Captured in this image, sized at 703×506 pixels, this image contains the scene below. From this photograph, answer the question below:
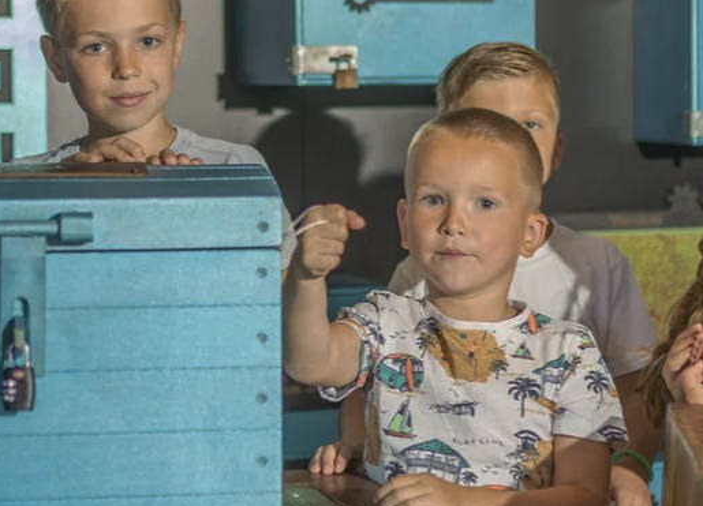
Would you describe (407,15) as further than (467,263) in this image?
Yes

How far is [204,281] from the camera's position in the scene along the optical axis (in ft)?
5.75

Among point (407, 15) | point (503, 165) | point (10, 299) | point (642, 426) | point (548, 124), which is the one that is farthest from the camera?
point (407, 15)

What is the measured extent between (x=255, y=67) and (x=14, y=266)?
214 centimetres

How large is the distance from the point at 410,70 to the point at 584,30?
63 cm

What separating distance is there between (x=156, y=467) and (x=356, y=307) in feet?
1.98

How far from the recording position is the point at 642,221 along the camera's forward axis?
3.99m

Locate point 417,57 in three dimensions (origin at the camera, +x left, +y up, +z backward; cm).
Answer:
(-14, 42, -369)

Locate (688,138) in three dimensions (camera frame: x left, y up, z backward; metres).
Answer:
(-0.77, 0.26, -4.00)

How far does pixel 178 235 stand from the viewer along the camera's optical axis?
5.70ft

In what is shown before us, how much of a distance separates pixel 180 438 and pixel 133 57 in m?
0.88

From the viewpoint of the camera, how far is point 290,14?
3598 mm

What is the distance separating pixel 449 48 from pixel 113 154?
1.39 m

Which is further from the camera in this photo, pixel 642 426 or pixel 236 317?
pixel 642 426

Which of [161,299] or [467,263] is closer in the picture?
[161,299]

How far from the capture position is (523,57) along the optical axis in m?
3.11

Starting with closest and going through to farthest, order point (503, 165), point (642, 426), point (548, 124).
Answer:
point (503, 165)
point (642, 426)
point (548, 124)

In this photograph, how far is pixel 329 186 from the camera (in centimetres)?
392

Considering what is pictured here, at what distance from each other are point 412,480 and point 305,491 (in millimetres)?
173

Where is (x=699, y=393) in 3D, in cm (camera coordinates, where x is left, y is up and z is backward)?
(-43, -17, -216)

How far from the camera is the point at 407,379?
223cm

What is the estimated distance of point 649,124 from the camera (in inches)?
163

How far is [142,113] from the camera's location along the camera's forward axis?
8.27 ft
